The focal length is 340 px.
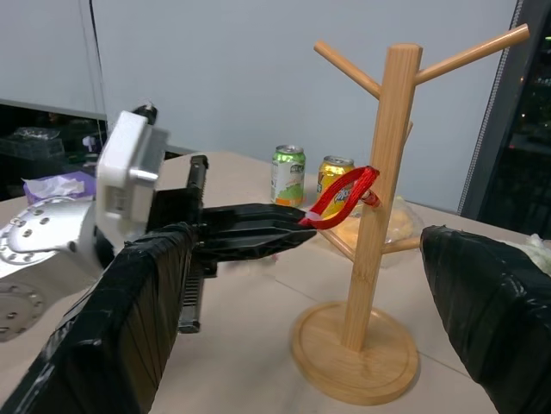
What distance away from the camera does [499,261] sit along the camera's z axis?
7.0cm

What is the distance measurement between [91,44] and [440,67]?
1.280 m

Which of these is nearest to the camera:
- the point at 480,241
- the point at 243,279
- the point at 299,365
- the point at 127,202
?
the point at 480,241

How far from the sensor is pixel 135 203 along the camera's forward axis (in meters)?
0.164

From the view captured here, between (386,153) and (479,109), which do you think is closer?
(386,153)

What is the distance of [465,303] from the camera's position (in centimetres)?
7.6

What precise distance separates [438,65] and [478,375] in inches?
8.42

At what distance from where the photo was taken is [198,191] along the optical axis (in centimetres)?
20.4

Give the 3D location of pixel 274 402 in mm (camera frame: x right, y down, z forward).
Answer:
(3, 170, 293)

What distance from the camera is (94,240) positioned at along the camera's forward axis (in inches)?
8.54

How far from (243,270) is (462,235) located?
40.1cm

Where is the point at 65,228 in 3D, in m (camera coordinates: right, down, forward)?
(-0.127, 0.014, 0.210)

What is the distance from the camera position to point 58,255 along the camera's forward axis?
8.05 inches

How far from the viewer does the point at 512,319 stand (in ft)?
0.205

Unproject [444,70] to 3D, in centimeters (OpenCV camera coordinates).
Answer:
(11.8, -9.3, 22.9)

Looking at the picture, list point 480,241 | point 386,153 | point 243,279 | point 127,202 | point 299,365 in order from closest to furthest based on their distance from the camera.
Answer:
point 480,241, point 127,202, point 386,153, point 299,365, point 243,279

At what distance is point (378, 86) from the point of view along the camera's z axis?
0.233 meters

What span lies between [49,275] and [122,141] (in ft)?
0.378

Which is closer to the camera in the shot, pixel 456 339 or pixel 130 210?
pixel 456 339

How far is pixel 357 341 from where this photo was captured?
0.335 meters

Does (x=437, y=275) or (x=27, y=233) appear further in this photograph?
(x=27, y=233)

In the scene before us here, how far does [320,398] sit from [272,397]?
43mm

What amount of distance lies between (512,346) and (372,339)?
31.1 centimetres
